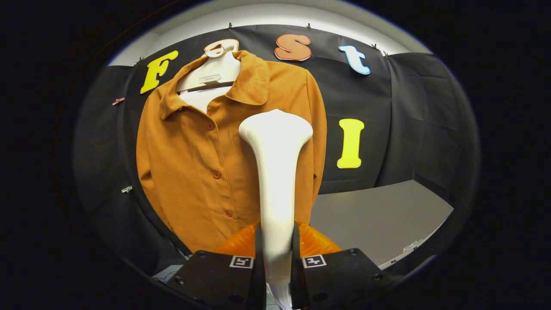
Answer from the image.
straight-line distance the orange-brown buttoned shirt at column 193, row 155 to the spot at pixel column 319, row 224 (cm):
32
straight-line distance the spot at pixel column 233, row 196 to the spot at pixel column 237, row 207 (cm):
3
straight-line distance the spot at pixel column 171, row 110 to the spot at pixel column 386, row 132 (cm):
108
